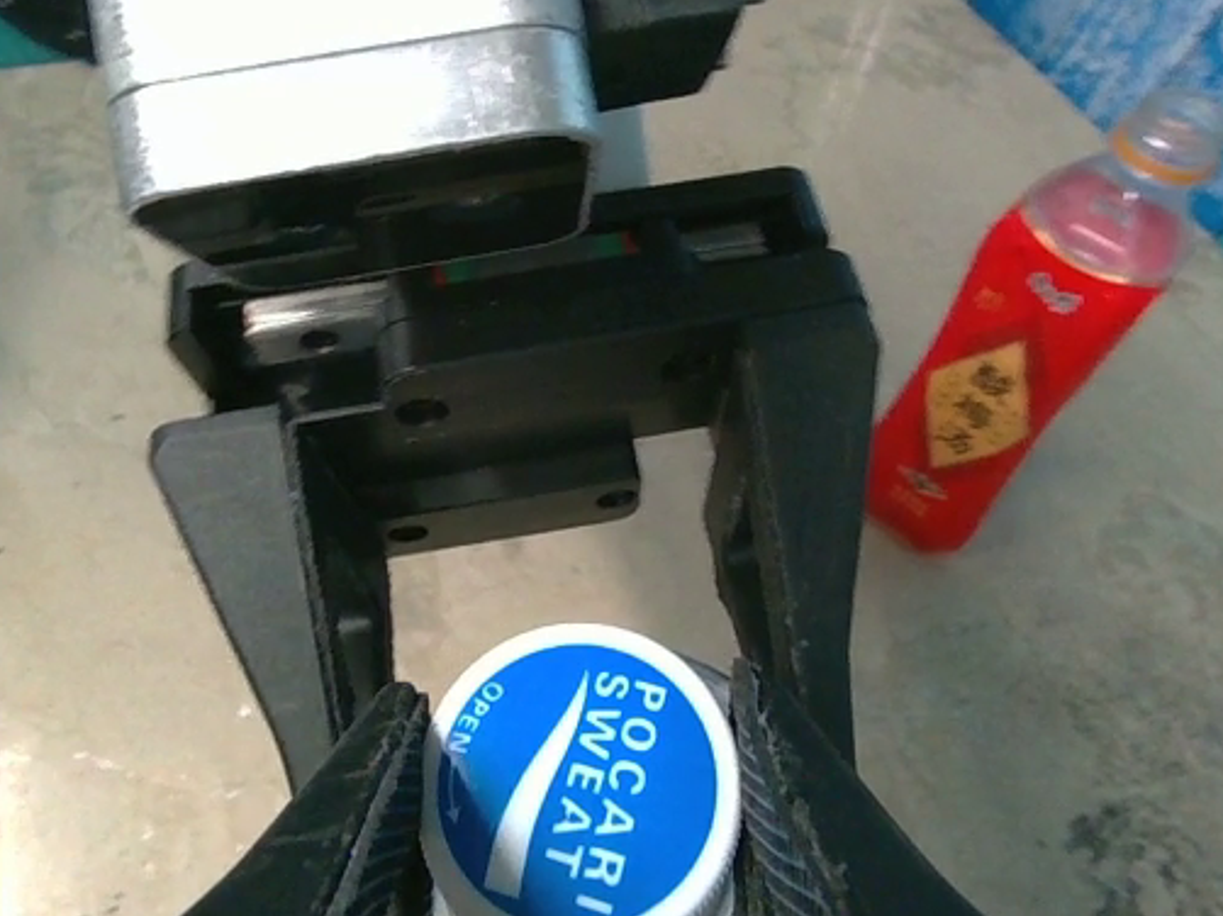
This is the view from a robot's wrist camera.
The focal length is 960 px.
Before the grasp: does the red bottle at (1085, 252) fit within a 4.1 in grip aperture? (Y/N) Y.
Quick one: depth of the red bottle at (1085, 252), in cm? 30.2
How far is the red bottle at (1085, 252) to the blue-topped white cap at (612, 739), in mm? 288
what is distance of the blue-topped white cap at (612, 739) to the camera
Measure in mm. 77
